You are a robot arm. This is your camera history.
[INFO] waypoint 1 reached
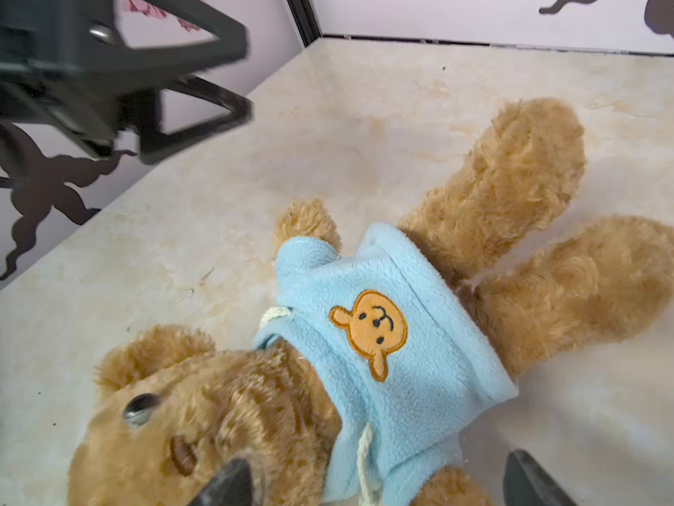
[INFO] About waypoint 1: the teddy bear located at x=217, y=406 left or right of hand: left
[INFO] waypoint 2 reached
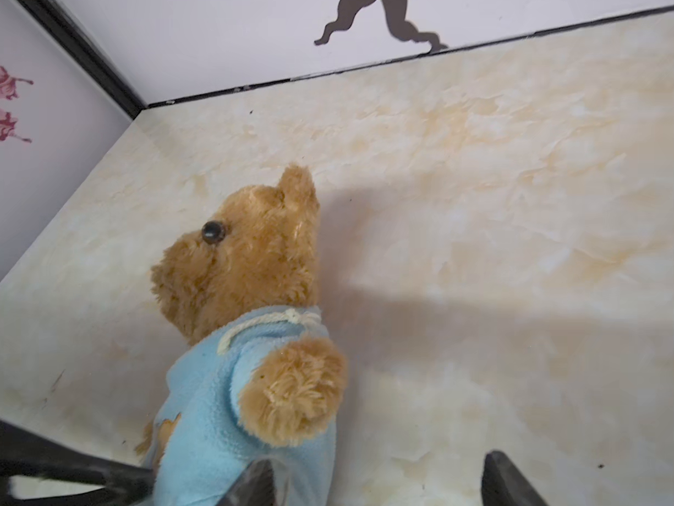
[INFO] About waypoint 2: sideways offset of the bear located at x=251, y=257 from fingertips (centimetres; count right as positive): -7.6
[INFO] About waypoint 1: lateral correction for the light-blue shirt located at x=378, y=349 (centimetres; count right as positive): 0.3
